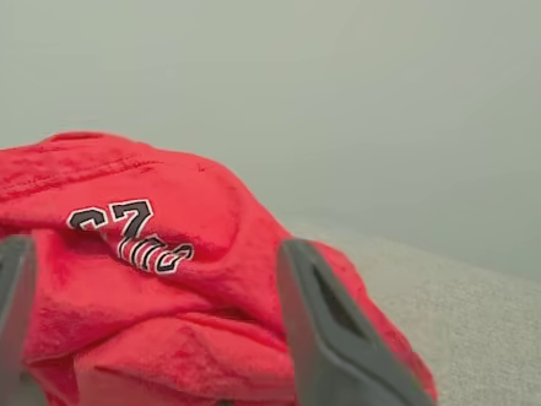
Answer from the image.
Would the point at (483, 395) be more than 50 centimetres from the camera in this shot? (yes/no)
no

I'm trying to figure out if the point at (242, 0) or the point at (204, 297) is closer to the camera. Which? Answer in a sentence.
The nearer one is the point at (204, 297).

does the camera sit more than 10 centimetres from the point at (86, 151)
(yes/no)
yes

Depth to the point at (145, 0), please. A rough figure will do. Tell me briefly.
Somewhere near 75 centimetres.

